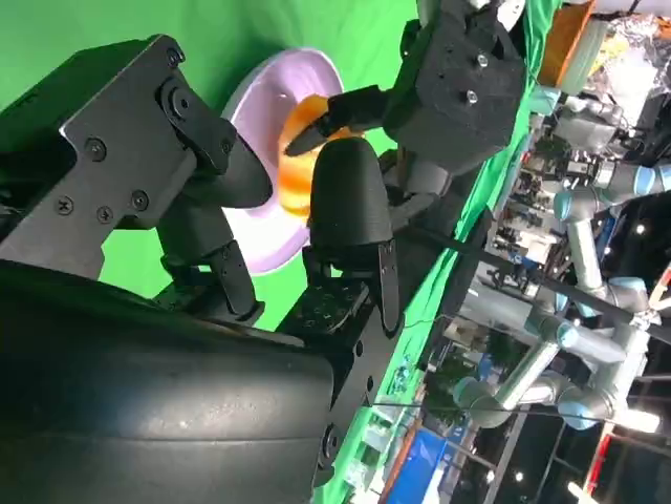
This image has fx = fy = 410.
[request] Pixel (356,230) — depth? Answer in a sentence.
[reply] The camera sees pixel (356,230) at a depth of 11.2 centimeters.
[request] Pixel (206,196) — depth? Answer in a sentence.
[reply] The camera sees pixel (206,196) at a depth of 12.3 centimeters.
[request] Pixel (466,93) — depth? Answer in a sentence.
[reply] The camera sees pixel (466,93) at a depth of 18.6 centimeters.
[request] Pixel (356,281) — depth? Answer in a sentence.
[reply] The camera sees pixel (356,281) at a depth of 11.0 centimeters.
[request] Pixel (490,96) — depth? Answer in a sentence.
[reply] The camera sees pixel (490,96) at a depth of 19.4 centimeters.
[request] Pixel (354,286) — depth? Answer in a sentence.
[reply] The camera sees pixel (354,286) at a depth of 11.0 centimeters.
